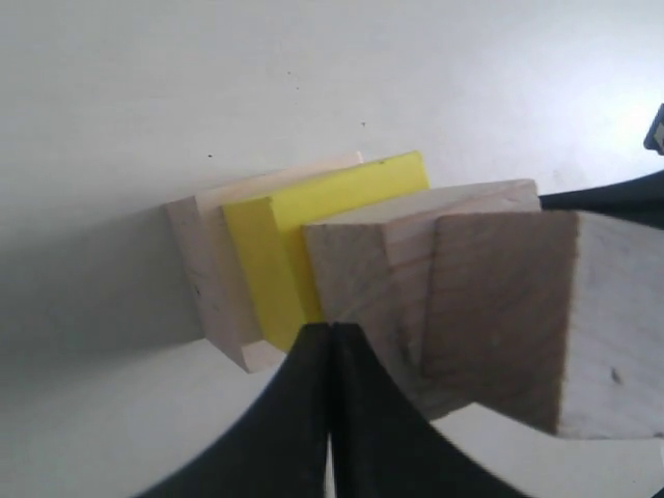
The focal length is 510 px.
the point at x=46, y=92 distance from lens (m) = 0.250
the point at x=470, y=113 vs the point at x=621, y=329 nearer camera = point at x=621, y=329
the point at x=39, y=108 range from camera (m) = 0.249
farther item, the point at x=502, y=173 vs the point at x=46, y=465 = point at x=502, y=173
